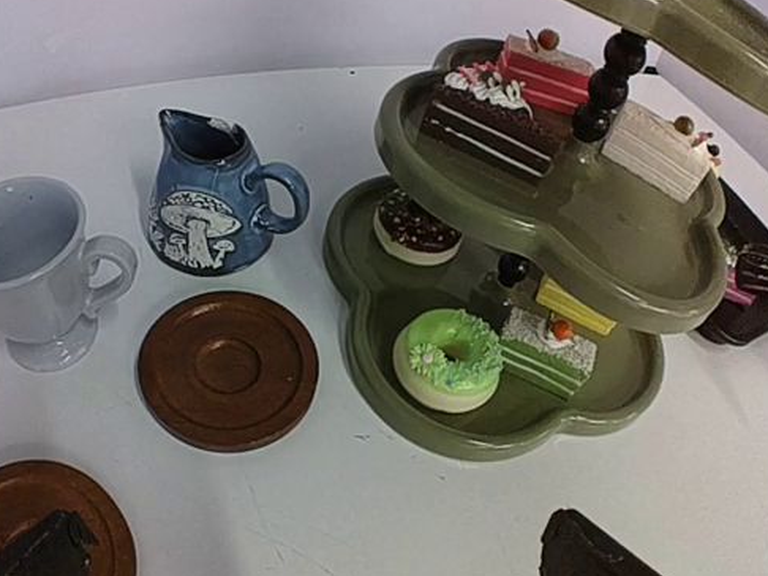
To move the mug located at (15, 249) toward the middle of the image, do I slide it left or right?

Right.

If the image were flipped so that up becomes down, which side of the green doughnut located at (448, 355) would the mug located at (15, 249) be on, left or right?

Left.

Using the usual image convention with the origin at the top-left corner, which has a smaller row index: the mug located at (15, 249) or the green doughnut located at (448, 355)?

The mug.

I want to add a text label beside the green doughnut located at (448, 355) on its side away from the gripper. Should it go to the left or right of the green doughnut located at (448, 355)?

Right.

